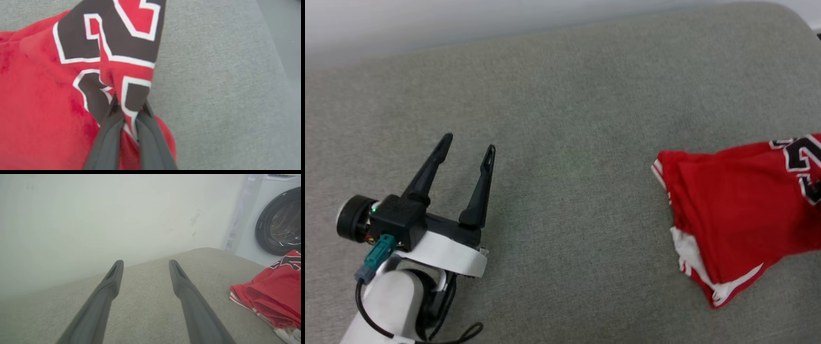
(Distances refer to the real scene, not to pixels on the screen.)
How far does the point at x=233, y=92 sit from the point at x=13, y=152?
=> 22.9 centimeters
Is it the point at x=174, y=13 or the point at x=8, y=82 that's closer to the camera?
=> the point at x=8, y=82
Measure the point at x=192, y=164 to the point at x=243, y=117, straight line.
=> 7.5 centimeters
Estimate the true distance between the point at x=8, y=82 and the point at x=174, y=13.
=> 19.6 centimeters
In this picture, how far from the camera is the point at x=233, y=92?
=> 19.6 centimeters
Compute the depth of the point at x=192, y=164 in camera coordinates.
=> 17.2 centimeters
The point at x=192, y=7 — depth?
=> 21.0 centimeters
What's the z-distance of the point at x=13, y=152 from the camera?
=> 12.7 centimeters
